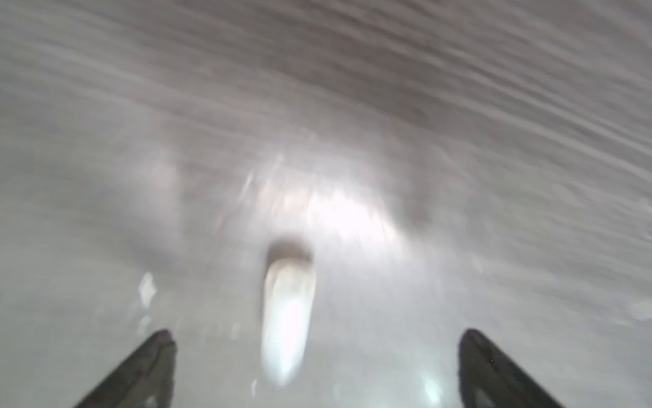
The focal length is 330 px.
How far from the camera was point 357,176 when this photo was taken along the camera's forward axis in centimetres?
9.5

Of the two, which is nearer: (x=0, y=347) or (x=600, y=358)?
(x=0, y=347)

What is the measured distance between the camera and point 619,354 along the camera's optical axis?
16.7 centimetres

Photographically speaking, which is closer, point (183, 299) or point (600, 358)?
point (183, 299)

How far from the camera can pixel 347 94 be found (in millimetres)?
81

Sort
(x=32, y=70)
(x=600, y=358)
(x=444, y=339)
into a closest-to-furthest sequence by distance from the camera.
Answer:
(x=32, y=70)
(x=444, y=339)
(x=600, y=358)

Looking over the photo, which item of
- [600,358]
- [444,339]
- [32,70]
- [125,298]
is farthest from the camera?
[600,358]

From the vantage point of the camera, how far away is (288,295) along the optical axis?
10.3 centimetres

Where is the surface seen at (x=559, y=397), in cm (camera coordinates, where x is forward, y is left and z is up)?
(18.5, -11.9, -9.1)

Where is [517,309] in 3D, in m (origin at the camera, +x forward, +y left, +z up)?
(0.139, -0.075, -0.038)

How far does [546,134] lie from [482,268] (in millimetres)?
49

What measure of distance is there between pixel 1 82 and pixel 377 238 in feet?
0.348

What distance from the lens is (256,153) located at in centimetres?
8.7

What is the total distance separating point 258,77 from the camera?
76 mm

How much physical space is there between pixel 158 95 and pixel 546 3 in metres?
0.093

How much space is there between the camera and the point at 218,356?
136mm

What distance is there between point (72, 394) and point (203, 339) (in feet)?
0.214

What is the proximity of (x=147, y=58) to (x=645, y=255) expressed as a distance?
17.5 centimetres

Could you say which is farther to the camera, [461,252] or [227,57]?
[461,252]

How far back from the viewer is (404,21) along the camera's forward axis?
73 millimetres

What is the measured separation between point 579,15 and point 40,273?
0.165 m

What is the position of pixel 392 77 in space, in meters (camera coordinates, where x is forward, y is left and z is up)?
(0.080, -0.016, 0.029)

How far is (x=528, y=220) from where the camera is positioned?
0.368 feet
